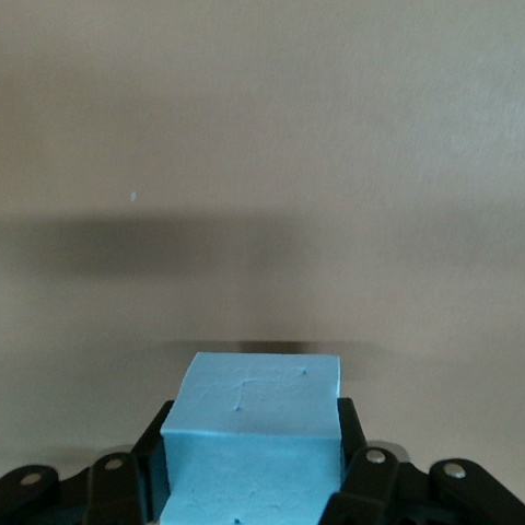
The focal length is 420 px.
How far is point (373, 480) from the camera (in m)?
0.104
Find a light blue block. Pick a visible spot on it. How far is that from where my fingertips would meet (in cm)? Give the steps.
Where the fingertips would meet: at (257, 418), depth ≈ 16.4 cm
Light blue block: at (253, 434), depth ≈ 12.5 cm
Forward = object depth - fingertip depth = 12.5 - 16.4 = -3.9 cm
Right of the fingertips ≈ 0.1 cm
Down from the fingertips ≈ -0.9 cm
Distance = √(forward² + right² + down²) = √((-3.9)² + 0.1² + (-0.9)²) = 4.0 cm
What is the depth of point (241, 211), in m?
0.200
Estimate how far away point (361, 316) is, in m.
0.205
